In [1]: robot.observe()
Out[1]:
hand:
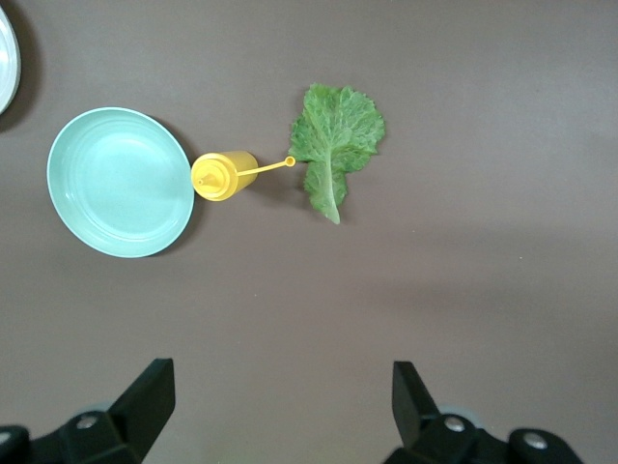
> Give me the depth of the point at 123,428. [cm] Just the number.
11.3
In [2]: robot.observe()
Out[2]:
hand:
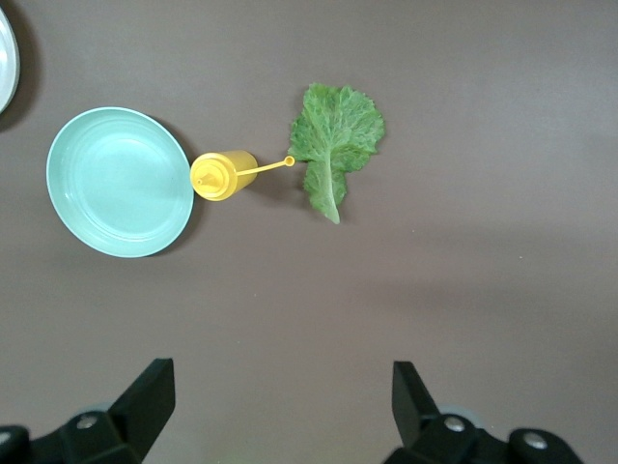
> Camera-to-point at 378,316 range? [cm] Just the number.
54.9
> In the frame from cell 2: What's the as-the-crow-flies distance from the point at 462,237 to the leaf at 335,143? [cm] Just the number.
21.8
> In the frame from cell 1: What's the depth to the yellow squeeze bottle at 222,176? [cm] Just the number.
35.8
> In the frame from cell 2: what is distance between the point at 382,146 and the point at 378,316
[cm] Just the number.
24.3
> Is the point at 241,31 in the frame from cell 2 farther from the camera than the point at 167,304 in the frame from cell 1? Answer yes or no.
no
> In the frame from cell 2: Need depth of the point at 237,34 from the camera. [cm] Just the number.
46.5
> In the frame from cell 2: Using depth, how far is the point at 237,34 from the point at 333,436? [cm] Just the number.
60.8
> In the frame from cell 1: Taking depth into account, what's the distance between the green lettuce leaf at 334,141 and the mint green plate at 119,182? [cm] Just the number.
29.9
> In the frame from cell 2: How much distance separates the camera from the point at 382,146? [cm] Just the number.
49.1
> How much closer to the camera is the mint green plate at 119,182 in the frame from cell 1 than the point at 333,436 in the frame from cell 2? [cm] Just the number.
9.3
